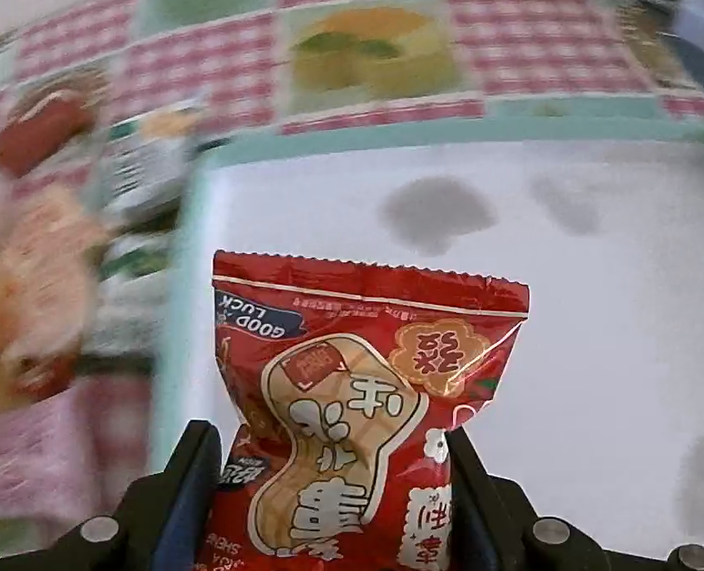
Find the distance between the surface at 695,167 and the camera. Answer in a sentence.

The scene depth at the surface at 695,167 is 24.6 centimetres.

the surface at 39,492 further from lens than the surface at 497,65
True or false?

False

Of the surface at 243,494 and the surface at 94,536, which lies nearer to the camera? Answer in a sentence.

Comparing the surface at 243,494 and the surface at 94,536, the smaller distance from the camera belongs to the surface at 94,536.

Please tell me the depth of the surface at 500,400 as seen from the camera. Answer in a sentence.

From the lens, the surface at 500,400 is about 20.0 centimetres away.

